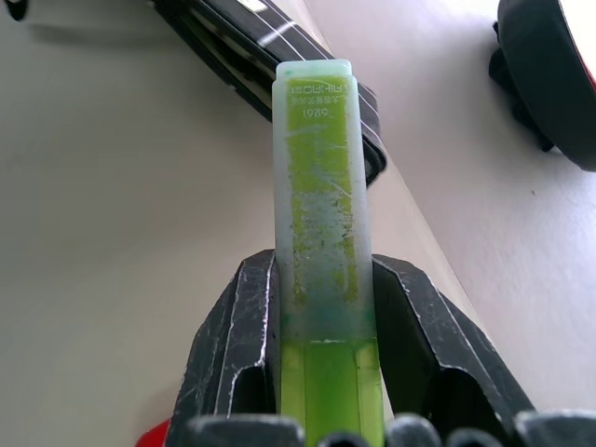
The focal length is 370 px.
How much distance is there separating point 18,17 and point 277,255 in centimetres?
17.2

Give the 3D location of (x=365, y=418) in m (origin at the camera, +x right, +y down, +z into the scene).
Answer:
(0.016, 0.044, 0.081)

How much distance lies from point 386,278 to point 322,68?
6.1 centimetres

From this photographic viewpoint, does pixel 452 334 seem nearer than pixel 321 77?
Yes

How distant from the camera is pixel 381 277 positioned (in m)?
0.083

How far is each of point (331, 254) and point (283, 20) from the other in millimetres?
128

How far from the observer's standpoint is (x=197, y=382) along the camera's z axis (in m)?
0.057

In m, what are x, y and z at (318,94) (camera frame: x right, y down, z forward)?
(0.007, -0.035, 0.100)

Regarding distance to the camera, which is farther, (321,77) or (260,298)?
(321,77)

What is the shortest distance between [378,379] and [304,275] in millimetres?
29

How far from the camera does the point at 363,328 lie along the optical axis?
0.083m

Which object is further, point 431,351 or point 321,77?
point 321,77

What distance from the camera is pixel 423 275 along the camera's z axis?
0.253ft

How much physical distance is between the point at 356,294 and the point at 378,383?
2.0 cm

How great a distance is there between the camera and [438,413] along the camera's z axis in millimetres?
61

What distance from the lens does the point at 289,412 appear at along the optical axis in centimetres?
8.2

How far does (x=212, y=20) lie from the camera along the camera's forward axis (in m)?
0.144

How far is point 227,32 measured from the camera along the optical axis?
0.145 metres

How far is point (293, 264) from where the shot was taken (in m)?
0.087

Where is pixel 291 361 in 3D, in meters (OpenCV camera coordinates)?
(0.000, 0.031, 0.082)
